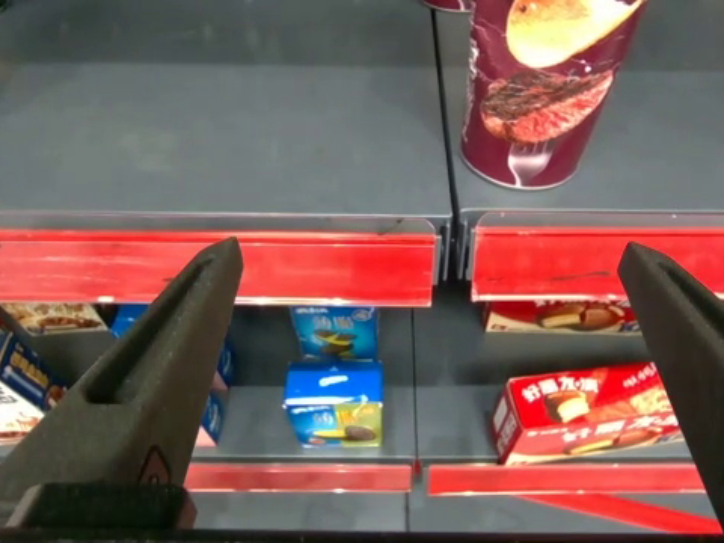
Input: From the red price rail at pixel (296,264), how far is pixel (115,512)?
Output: 19.1 centimeters
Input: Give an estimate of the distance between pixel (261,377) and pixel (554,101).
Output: 51.2 centimeters
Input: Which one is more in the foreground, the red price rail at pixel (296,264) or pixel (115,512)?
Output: pixel (115,512)
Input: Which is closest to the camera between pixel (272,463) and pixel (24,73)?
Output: pixel (24,73)
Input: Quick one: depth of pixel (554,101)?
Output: 21.1 centimeters
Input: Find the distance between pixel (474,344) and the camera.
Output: 64.9 centimeters
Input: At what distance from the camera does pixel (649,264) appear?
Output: 10.9 centimeters
